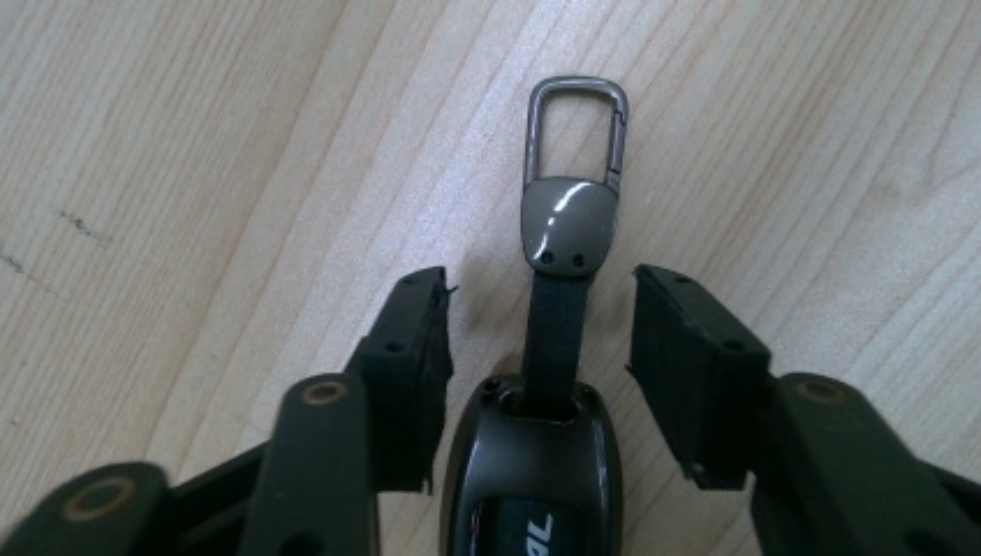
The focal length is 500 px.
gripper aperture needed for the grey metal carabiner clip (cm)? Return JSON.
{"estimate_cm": 2.0}
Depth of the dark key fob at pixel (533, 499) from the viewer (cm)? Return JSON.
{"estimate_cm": 8.8}
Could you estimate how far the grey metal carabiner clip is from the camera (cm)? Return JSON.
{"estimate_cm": 9.3}
